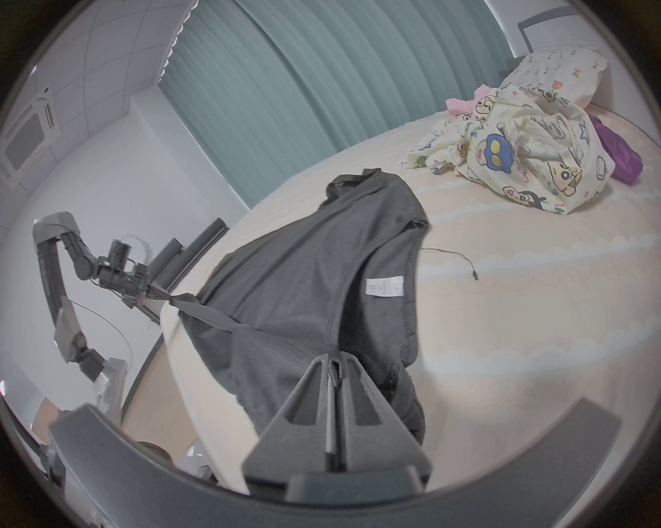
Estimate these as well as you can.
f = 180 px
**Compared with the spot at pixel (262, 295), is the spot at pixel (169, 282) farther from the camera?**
yes

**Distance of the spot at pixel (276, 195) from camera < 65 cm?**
no

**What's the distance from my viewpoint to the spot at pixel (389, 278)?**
15.6 cm

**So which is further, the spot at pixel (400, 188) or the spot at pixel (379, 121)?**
the spot at pixel (379, 121)

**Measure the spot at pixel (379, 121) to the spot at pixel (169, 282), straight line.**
271.0 cm

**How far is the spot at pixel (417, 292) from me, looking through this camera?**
13.6 cm

